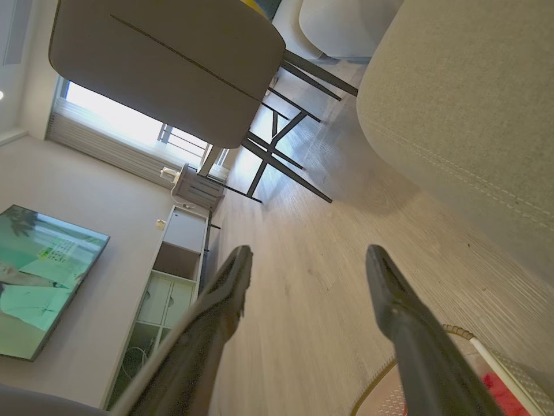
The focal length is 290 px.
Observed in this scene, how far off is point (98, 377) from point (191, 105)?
171.8cm

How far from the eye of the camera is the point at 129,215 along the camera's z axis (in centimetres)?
312.2

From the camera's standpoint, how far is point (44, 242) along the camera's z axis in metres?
2.280

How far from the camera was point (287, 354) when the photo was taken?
1030 mm

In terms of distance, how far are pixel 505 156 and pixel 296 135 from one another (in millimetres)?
1755

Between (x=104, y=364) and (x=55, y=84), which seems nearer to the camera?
(x=104, y=364)

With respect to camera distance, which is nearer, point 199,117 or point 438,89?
point 438,89

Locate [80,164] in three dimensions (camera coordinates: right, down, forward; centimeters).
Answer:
(-225.7, -49.8, 350.1)

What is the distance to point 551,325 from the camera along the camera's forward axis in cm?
37.3

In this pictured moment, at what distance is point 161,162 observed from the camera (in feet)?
12.515

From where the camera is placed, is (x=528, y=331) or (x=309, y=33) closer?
(x=528, y=331)

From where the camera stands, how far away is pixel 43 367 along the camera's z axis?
65.07 inches

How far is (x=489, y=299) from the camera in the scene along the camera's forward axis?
46.6cm

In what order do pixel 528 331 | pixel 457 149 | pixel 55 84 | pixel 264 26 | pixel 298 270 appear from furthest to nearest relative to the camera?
1. pixel 55 84
2. pixel 298 270
3. pixel 264 26
4. pixel 528 331
5. pixel 457 149

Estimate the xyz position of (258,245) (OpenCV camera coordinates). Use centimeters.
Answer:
(-11.1, 23.5, 179.1)

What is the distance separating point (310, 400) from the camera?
819 millimetres

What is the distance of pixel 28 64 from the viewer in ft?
10.554

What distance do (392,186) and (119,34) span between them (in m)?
0.835

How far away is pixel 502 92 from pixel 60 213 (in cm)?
326.4

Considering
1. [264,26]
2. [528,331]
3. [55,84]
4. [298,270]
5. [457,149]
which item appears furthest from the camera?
[55,84]

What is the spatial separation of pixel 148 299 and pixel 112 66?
1.503 metres

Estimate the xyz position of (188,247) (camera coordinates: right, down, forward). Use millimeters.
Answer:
(-726, 326, 2474)

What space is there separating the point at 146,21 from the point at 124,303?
2.031 meters
